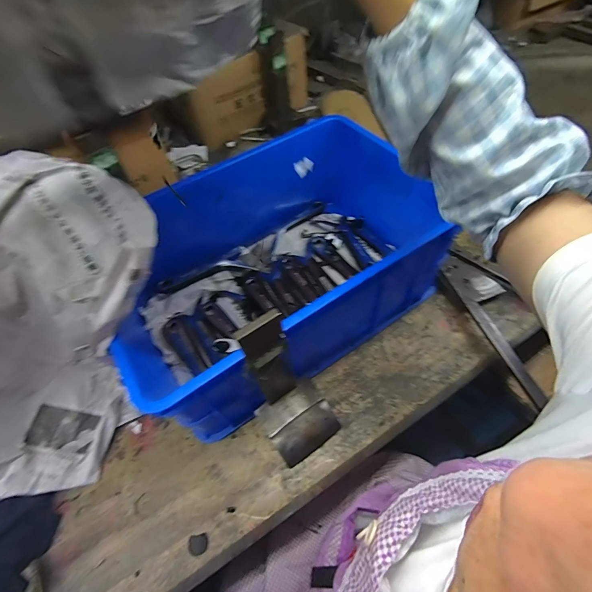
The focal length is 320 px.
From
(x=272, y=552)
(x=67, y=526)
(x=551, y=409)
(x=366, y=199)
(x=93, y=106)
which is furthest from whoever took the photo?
(x=366, y=199)

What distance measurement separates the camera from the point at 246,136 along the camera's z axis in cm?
96.2

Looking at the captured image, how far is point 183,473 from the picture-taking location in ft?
1.549

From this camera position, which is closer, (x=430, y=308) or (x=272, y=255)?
(x=430, y=308)

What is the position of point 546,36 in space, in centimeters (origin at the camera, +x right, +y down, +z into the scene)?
(92.7, -95.8, 120.9)

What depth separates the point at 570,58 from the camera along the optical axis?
3.682 feet

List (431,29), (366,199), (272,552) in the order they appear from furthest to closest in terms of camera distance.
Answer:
(366,199), (272,552), (431,29)

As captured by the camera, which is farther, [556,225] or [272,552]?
[272,552]

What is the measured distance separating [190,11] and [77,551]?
0.658 meters

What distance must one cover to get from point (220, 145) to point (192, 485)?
0.849m

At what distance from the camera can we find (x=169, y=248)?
58.7cm

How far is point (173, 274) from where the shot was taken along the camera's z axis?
60.4 cm

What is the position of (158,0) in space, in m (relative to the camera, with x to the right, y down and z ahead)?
(-0.120, -0.257, 0.282)

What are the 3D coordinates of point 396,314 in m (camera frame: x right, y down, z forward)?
(0.182, 0.034, 0.585)

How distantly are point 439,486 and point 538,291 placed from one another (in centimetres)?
18.3

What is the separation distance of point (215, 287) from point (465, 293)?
0.470m

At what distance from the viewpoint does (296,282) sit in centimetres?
60.8

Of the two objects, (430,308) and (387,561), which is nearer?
(387,561)

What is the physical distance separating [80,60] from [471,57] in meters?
0.321

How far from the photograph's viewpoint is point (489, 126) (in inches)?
10.06

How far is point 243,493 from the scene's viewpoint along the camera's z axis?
45.7 cm

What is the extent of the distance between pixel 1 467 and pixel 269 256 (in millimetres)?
532

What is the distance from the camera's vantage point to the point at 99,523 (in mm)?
445
